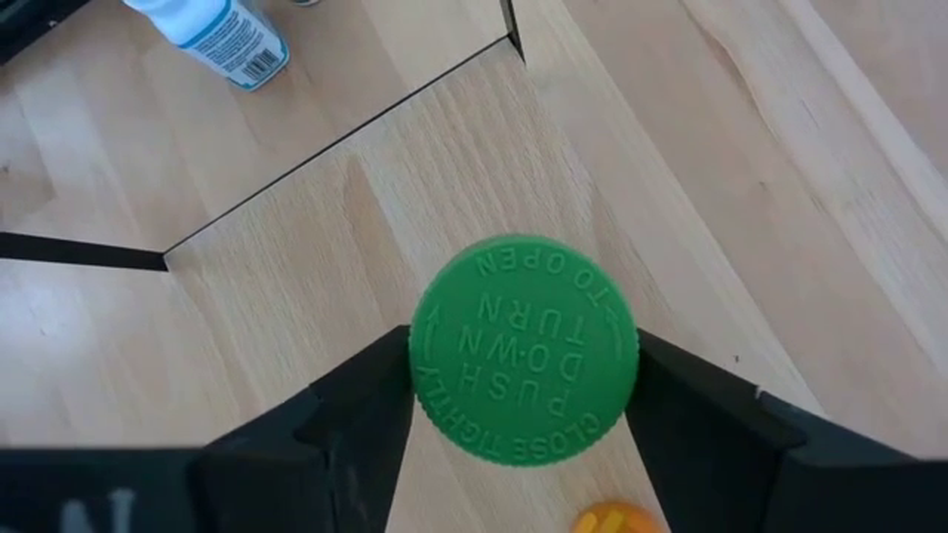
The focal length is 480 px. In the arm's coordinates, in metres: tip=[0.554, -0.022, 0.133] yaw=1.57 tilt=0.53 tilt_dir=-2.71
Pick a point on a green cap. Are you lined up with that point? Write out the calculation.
Green cap: pixel (522, 351)
Where the gripper would land: (521, 347)
Gap right in the image ~ 0.003 m
Gap up in the image ~ 0.000 m
Image right, in the arm's axes = (cos(yaw), sin(yaw)) = (cos(1.57), sin(1.57)) = (0.001, 1.000)
Image up, in the arm's axes = (-sin(yaw), cos(yaw)) = (-1.000, 0.001)
Move = gap right * image right + gap up * image up = 0.003 * (0.001, 1.000) + 0.000 * (-1.000, 0.001) = (0.000, 0.003) m
Goal = tip + move = (0.554, -0.022) + (0.000, 0.003) = (0.554, -0.019) m
Distance to move = sqrt(0.000**2 + 0.003**2) = 0.003 m
Lined up (within 0.02 m)? 0.003 < 0.02, so yes
